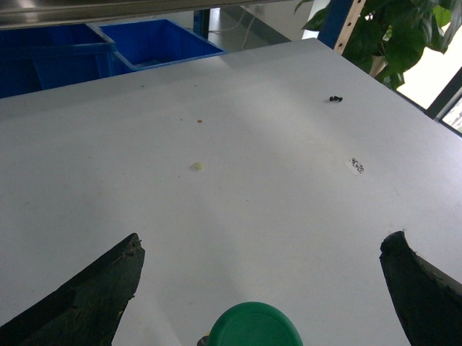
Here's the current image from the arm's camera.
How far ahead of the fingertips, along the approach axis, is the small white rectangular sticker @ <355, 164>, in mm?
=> About 253 mm.
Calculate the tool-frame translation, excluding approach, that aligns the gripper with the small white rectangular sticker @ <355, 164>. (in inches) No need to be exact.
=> Right 6 in / down 4 in.
